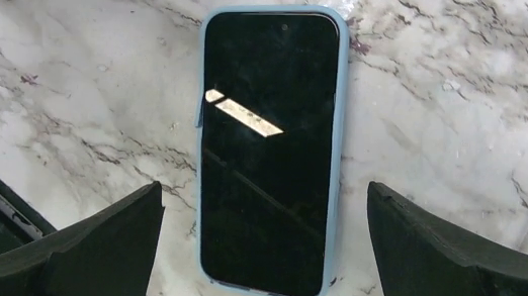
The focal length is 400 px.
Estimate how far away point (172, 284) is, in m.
0.24
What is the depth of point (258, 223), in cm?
20.8
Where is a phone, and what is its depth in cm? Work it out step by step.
Location: (273, 79)
Edges: (265, 294), (275, 6)
Size in the image = sqrt((275 - 265)^2 + (294 - 6)^2) = 288 px
Actual size: about 14.9 cm
Depth = focal length * actual size / size in the image = 400 * 14.9 / 288 = 20.7 cm
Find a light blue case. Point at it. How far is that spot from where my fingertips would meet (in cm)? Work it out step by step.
Where the fingertips would meet: pixel (262, 192), depth: about 14.9 cm
Light blue case: pixel (343, 31), depth: about 18.2 cm
Ahead = object depth - fingertip depth = 18.2 - 14.9 = 3.3 cm
Right of the fingertips: about 3.6 cm
Down from the fingertips: about -6.9 cm
Distance = sqrt(ahead^2 + right^2 + down^2) = sqrt(3.3^2 + 3.6^2 + (-6.9)^2) = 8.5 cm
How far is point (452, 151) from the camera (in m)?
0.19
